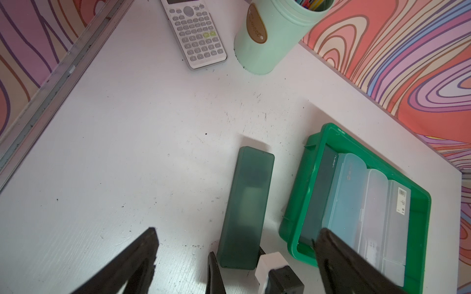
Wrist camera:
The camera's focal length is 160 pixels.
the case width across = 73 millimeters
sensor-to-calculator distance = 311 millimeters
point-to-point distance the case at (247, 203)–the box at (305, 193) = 107 millimeters
